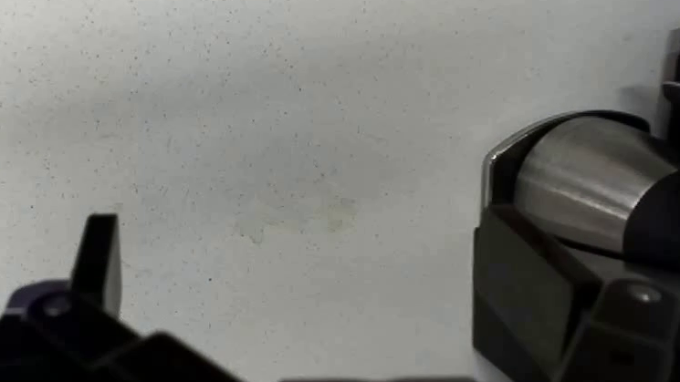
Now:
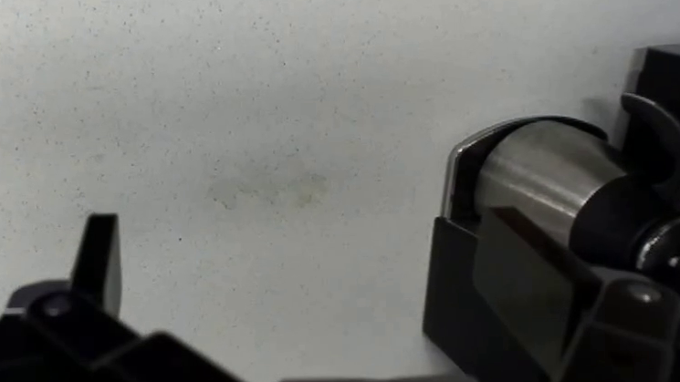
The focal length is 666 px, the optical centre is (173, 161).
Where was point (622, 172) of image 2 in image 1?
[672, 168]
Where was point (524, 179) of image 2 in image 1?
[566, 182]
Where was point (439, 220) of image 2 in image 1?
[477, 230]
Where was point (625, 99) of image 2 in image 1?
[666, 88]
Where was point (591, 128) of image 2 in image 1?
[632, 119]
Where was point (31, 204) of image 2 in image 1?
[53, 261]
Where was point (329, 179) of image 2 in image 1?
[358, 201]
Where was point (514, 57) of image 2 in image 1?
[541, 54]
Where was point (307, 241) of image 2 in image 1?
[342, 267]
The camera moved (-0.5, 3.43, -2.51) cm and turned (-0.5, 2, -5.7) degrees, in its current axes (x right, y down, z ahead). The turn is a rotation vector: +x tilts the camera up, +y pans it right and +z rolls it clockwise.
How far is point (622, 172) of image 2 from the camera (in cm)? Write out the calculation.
In image 1: (672, 168)
Lens distortion: small
With the camera's turn undone = (672, 168) rotated by (0.5, -2, 5.7) degrees = (634, 209)
Disparity in y = 209 − 172 = 37 px
Pixels from centre = 209 − 161 = 48 px
Depth = (focal length × move down − pixels from centre × move ahead) ÷ disparity = (666 × 3.43 − 48 × (-2.51)) ÷ 37 = (2284.38 − (-120.48)) ÷ 37 = 2404.86 ÷ 37 = 65.0 cm
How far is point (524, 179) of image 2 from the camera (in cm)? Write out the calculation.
In image 1: (566, 182)
Lens distortion: small
With the camera's turn undone = (566, 182) rotated by (0.5, -2, 5.7) degrees = (532, 213)
Disparity in y = 213 − 179 = 34 px
Pixels from centre = 213 − 161 = 52 px
Depth = (focal length × move down − pixels from centre × move ahead) ÷ disparity = (666 × 3.43 − 52 × (-2.51)) ÷ 34 = (2284.38 − (-130.52)) ÷ 34 = 2414.9 ÷ 34 = 71.0 cm
